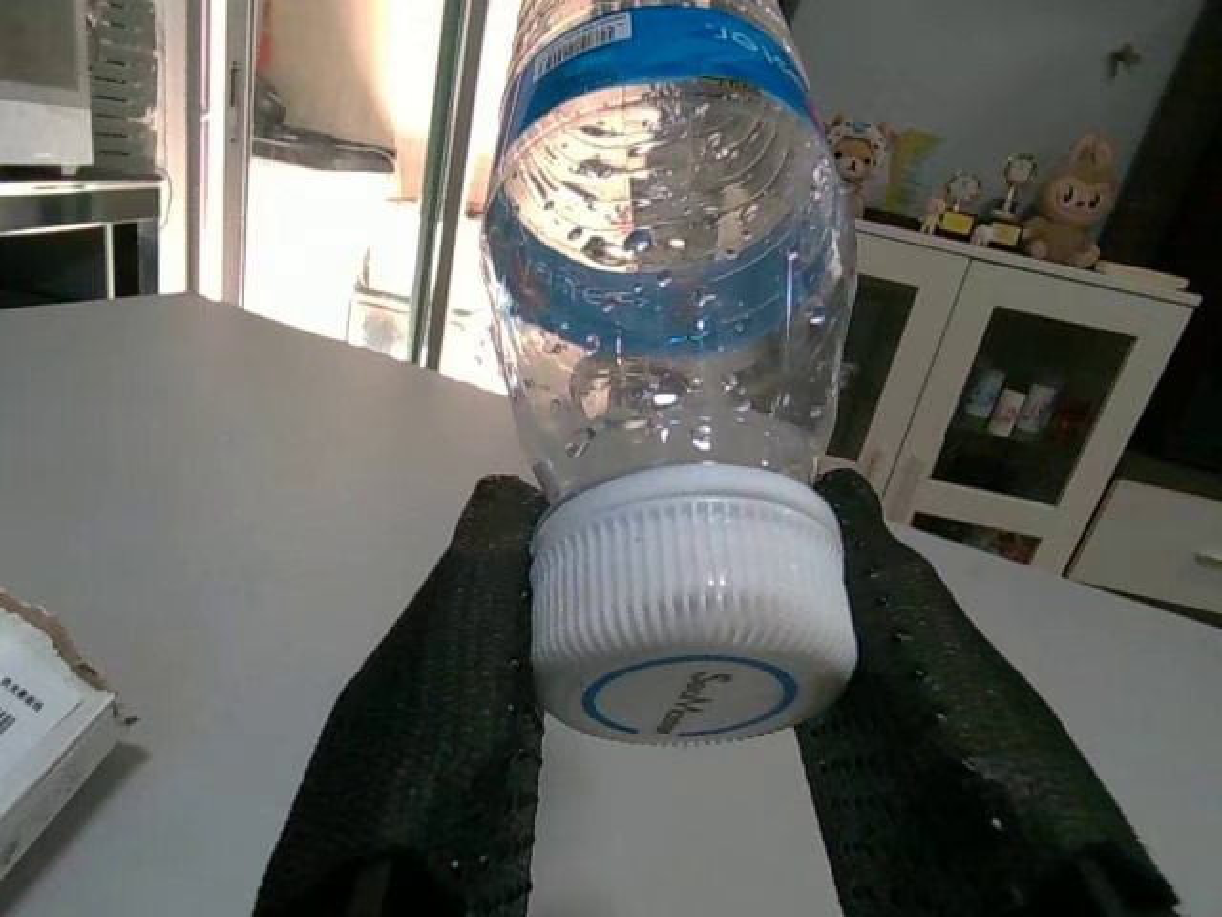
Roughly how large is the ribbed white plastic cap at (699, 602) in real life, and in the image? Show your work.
Actual size ≈ 2.8 cm
Endpoints: (534, 612), (845, 594)
Size in the image = √((845 - 534)² + (612 - 594)²) = 312 px
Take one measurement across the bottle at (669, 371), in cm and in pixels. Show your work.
Actual size ≈ 4.4 cm
Endpoints: (503, 371), (837, 371)
Size in the image = 837 - 503 = 334 px
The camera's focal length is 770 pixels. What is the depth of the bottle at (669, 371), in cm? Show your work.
Depth = focal length × actual size / size in the image = 770 × 4.4 / 334 = 10.1 cm
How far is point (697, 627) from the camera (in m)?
0.062
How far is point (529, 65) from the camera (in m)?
0.110
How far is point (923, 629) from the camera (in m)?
0.065
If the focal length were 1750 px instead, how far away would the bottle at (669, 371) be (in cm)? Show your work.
Depth = focal length × actual size / size in the image = 1750 × 4.4 / 334 = 23.1 cm
